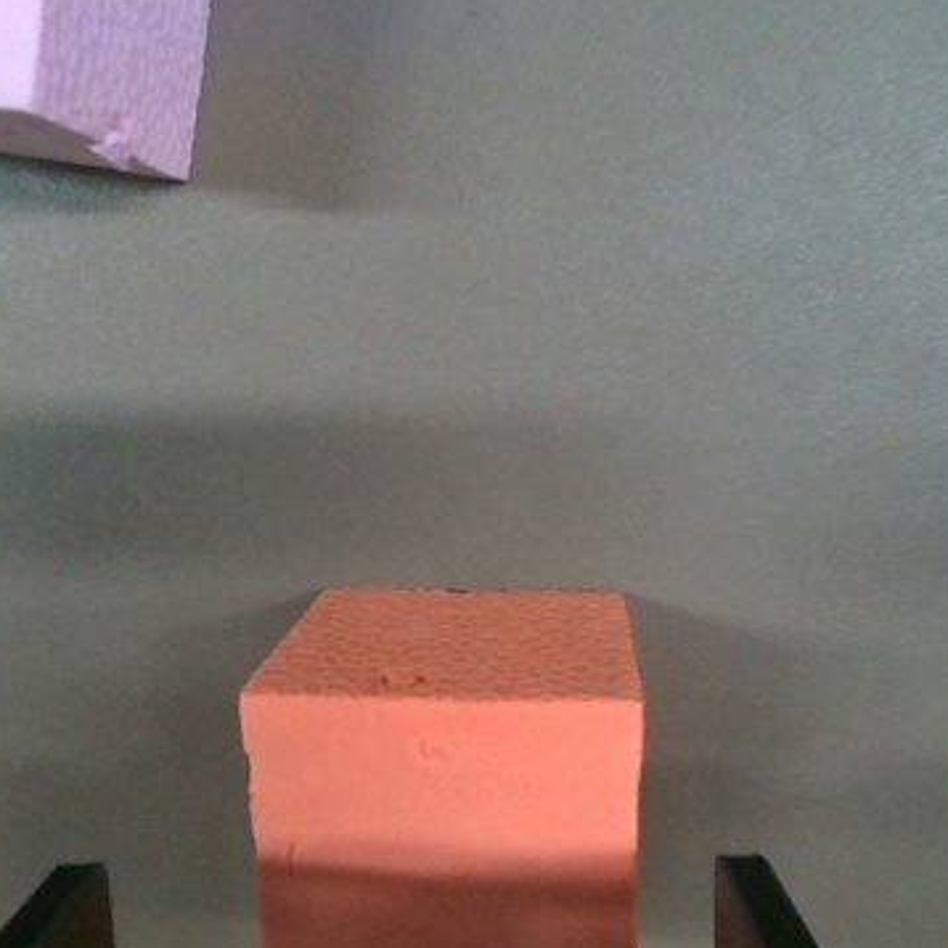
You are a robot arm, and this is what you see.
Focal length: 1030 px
shift to point the gripper at the pink block near 9,6 (millimetres): 53 left and 128 up
the orange block near 443,740 offset left or right of the gripper (millimetres): 5 right
the orange block near 443,740 observed depth (millimetres): 148
